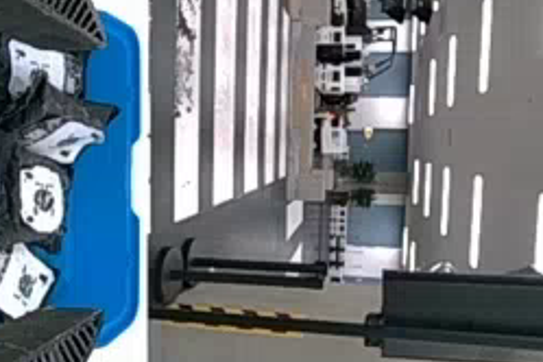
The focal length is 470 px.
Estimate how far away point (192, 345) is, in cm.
264.2
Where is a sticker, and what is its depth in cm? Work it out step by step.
Pixel: (29, 278)
Edges: (9, 313), (36, 258)
Span in pixels = √((36 - 9)² + (313 - 258)²) = 61 px
Actual span ≈ 4.9 cm
Distance from the camera = focal length · actual span / span in pixels = 470 · 4.9 / 61 = 37.8 cm
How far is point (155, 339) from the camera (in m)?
2.576
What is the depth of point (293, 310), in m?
2.658
